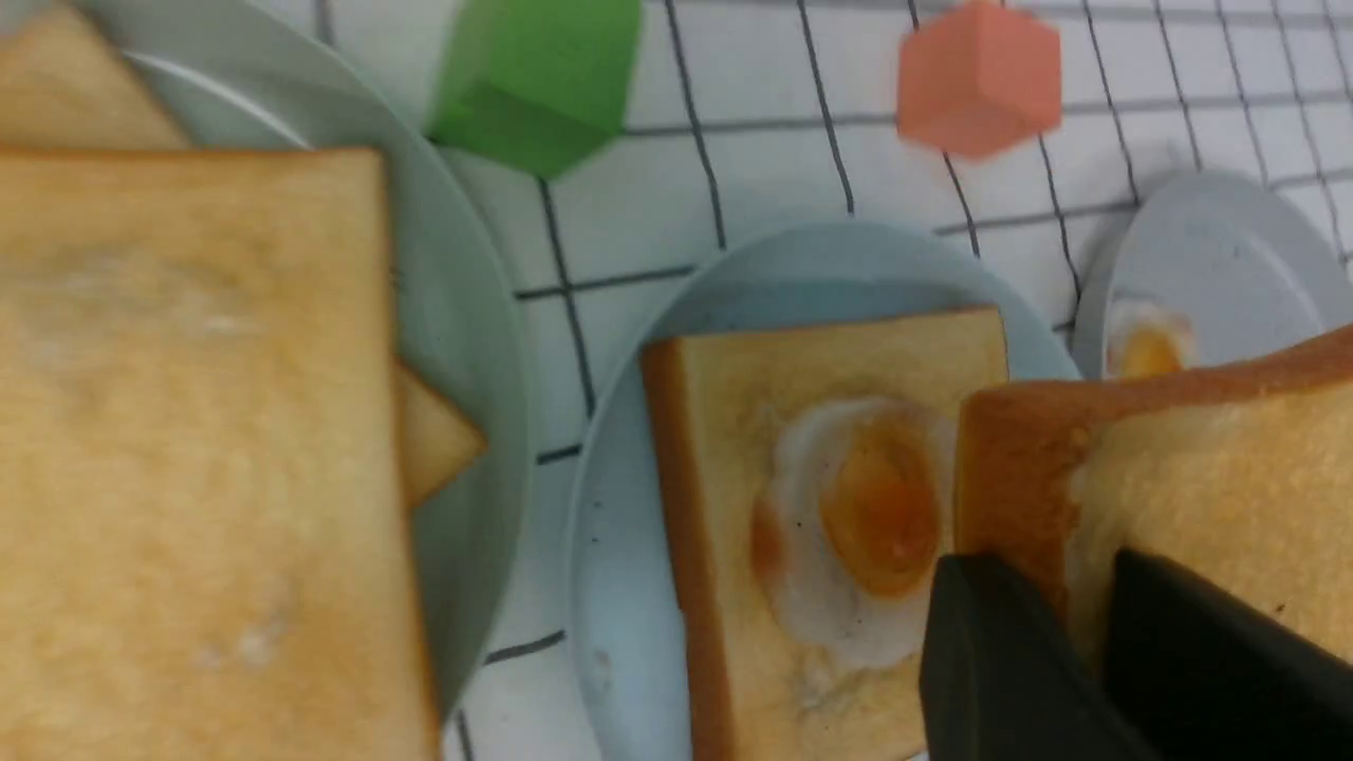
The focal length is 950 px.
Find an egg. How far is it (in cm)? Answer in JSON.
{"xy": [852, 516], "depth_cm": 24.1}
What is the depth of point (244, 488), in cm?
15.7
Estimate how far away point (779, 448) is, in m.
0.24
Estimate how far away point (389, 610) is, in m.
0.16
